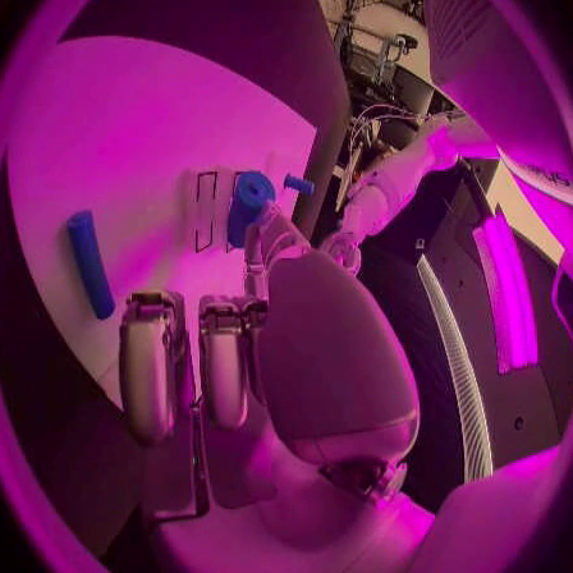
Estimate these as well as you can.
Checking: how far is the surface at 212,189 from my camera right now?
around 13.5 cm
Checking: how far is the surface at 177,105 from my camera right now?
around 7.0 cm
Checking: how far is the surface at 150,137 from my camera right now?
around 6.6 cm
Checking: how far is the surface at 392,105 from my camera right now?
around 39.8 cm
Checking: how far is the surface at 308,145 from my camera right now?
around 28.4 cm
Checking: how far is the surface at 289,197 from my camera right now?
around 31.0 cm
